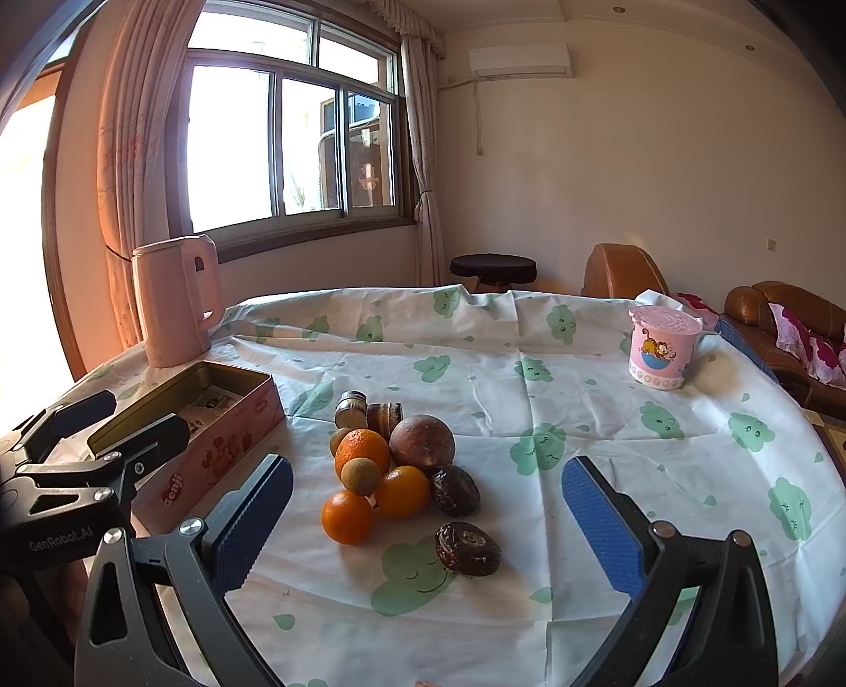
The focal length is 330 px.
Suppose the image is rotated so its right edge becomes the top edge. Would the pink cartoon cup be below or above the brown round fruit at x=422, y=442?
Above
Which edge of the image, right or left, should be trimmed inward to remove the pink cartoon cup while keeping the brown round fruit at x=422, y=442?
Right
